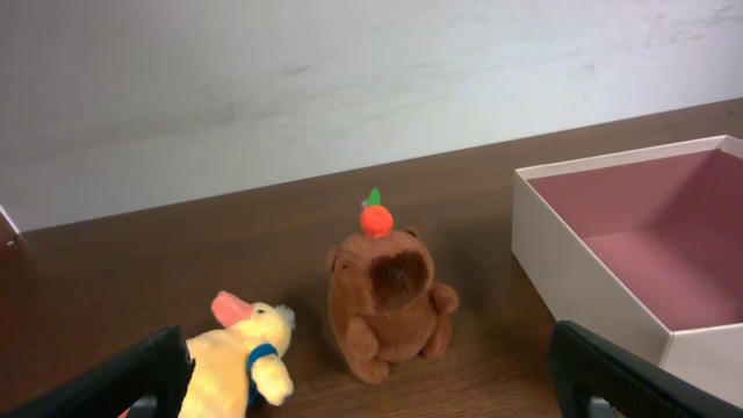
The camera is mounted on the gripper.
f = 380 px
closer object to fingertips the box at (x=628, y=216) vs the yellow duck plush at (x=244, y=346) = yellow duck plush
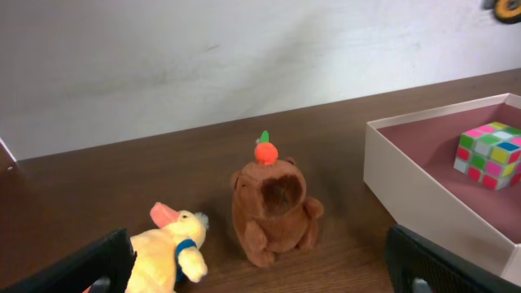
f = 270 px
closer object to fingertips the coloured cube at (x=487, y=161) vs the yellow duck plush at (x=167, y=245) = yellow duck plush
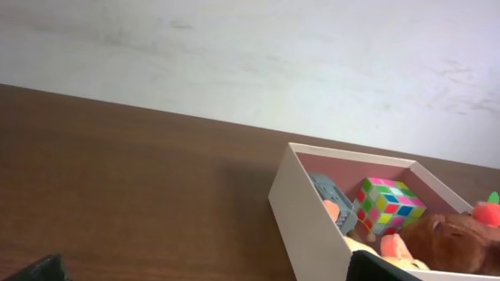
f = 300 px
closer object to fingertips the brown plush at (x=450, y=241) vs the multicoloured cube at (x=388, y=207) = brown plush
